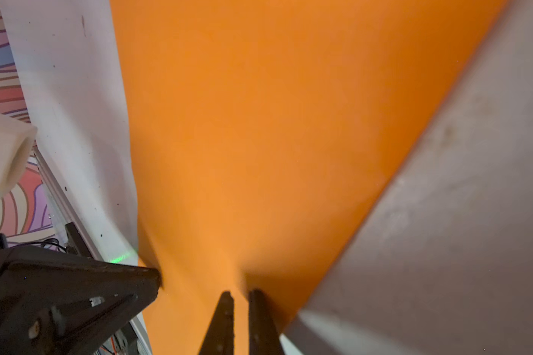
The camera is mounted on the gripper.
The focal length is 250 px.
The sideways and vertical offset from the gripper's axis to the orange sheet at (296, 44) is 0.4 inches right and 3.3 inches up.
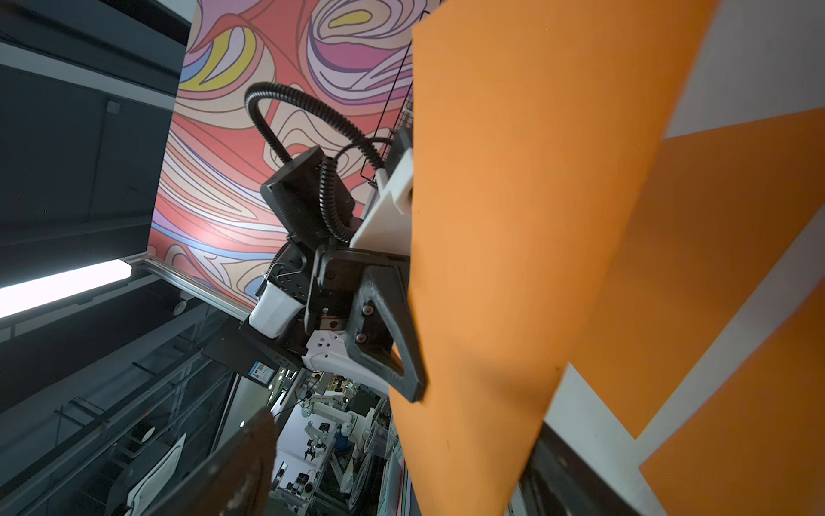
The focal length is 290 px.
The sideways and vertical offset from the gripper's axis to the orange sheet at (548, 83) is 1.1 inches right and 3.6 inches up.
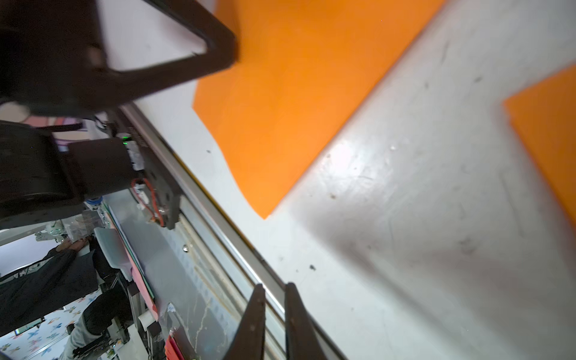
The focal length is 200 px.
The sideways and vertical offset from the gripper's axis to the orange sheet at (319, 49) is 0.7 inches right and 3.8 inches up.
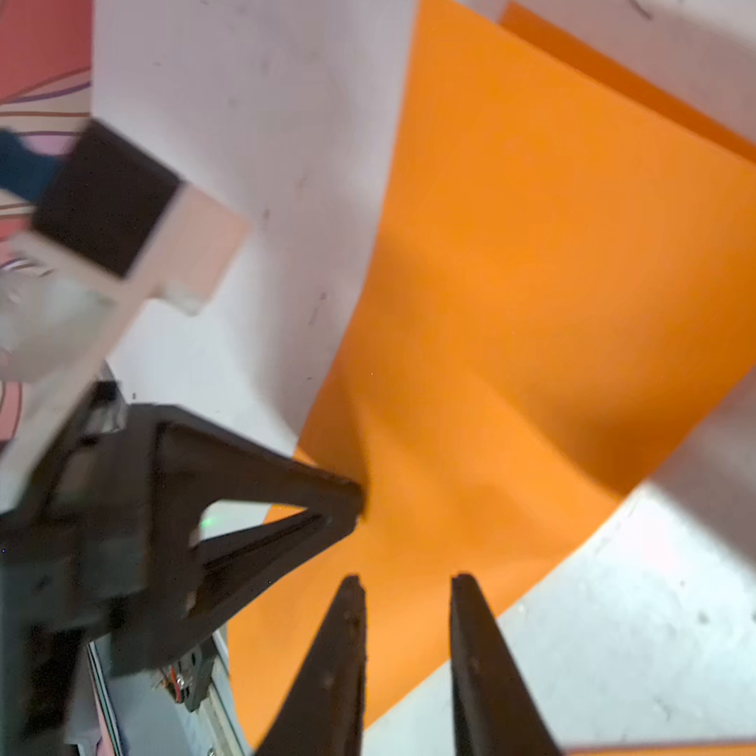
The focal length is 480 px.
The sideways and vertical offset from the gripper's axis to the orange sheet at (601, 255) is 1.7 inches right and 2.1 inches up.
